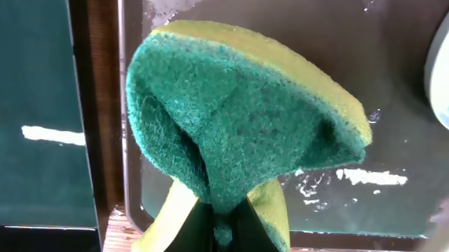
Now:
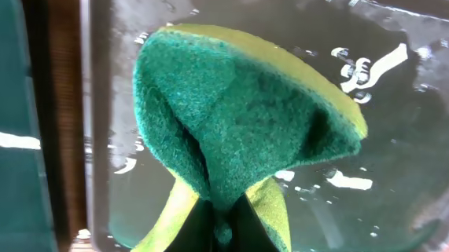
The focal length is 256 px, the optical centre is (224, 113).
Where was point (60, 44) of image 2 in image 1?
[98, 28]
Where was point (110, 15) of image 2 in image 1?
[142, 0]
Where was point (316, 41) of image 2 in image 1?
[339, 17]
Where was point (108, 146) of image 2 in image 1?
hidden
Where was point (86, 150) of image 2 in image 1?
[123, 126]
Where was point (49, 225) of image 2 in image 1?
[92, 200]
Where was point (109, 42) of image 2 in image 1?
[141, 25]
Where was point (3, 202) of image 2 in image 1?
[52, 174]
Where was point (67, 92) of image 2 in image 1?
[104, 73]
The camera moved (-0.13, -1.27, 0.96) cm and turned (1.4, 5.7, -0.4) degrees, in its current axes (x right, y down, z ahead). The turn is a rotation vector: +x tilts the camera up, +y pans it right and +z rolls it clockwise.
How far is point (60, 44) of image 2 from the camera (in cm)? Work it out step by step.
Match in image 1: (98, 28)
Lens distortion: small
With the camera's turn undone = (98, 28) rotated by (-1.4, -5.7, 0.4) degrees = (66, 29)
Parallax in y = 29 − 44 = -15 px
Pixels from centre = 29 − 113 = -84 px
Depth = (focal length × move down − pixels from centre × move ahead) ÷ parallax = (256 × (-1.27) − (-84) × 0.96) ÷ (-15) = (-325.12 − (-80.64)) ÷ (-15) = -244.48 ÷ (-15) = 16.3 cm
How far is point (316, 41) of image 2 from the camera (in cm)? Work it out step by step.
Match in image 1: (339, 17)
Lens distortion: small
With the camera's turn undone = (339, 17) rotated by (-1.4, -5.7, 0.4) degrees = (309, 28)
Parallax in y = 28 − 41 = -13 px
Pixels from centre = 28 − 113 = -85 px
Depth = (focal length × move down − pixels from centre × move ahead) ÷ parallax = (256 × (-1.27) − (-85) × 0.96) ÷ (-13) = (-325.12 − (-81.6)) ÷ (-13) = -243.52 ÷ (-13) = 18.7 cm
